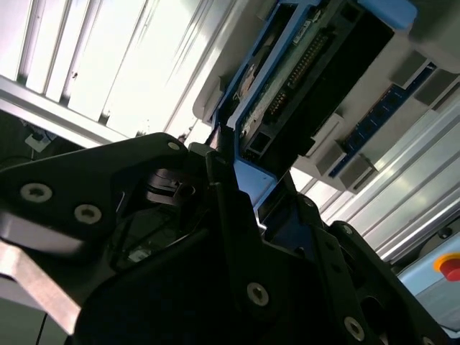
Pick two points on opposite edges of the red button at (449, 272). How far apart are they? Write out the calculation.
Physical size: about 2.6 cm
Edges: (449, 259), (449, 281)
Apparent size = 281 - 259 = 22 px
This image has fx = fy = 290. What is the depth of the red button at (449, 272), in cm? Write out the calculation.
Depth = focal length * physical size / apparent size = 290 * 2.6 / 22 = 34.3 cm
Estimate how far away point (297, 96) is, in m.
0.118
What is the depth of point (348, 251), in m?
0.112
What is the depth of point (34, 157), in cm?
124.5
